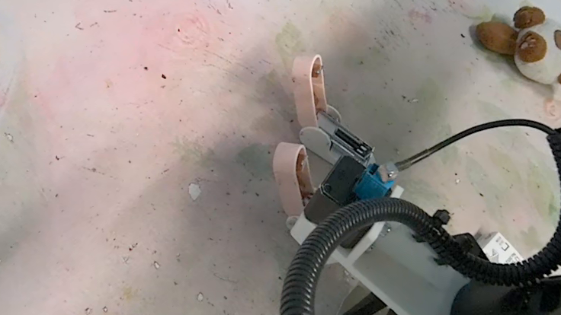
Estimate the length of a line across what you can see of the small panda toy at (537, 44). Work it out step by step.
True size: about 5.7 cm
Edge pixels: (522, 74), (551, 20)
Apparent size = sqrt((551 - 522)^2 + (74 - 20)^2) = 61 px
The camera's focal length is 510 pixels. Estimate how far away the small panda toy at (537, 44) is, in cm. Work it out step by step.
Depth = focal length * true size / apparent size = 510 * 5.7 / 61 = 47.7 cm
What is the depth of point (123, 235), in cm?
35.2
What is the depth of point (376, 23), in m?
0.499
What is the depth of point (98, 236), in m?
0.348
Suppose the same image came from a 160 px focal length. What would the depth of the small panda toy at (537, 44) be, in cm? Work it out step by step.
Depth = focal length * true size / apparent size = 160 * 5.7 / 61 = 15.0 cm
